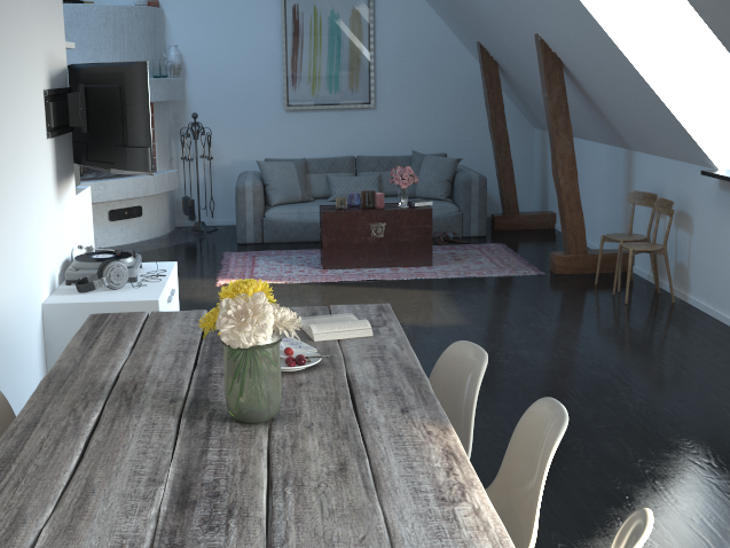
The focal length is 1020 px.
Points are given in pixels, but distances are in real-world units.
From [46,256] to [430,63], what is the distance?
6.44 m

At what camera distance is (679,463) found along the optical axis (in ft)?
14.3

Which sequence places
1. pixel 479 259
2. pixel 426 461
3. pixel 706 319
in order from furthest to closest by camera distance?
1. pixel 479 259
2. pixel 706 319
3. pixel 426 461

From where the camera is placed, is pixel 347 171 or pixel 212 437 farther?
pixel 347 171

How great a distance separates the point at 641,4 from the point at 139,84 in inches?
123

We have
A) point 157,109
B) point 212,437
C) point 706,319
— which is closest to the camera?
point 212,437

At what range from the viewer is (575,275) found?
814 centimetres

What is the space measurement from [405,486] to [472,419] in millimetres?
893

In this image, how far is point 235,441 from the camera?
244 centimetres

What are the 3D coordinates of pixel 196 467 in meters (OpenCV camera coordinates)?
(-0.38, 0.44, 2.29)

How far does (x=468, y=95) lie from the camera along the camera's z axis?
36.0 ft

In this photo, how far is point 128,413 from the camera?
2.65 metres

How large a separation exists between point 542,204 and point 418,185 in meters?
1.53

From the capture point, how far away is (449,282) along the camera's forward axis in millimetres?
7942

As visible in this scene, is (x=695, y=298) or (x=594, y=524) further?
(x=695, y=298)

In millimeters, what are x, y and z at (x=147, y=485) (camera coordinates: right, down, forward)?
(-473, 460, 2183)

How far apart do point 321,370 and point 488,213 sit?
8430 millimetres

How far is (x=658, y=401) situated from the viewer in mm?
5140

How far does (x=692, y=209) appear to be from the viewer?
709 centimetres

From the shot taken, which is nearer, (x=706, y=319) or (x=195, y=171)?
(x=706, y=319)

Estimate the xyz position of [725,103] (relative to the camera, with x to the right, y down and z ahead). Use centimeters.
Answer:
(226, -107, 658)

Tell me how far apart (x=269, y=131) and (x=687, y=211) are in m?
5.01

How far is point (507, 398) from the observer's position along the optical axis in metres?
5.20
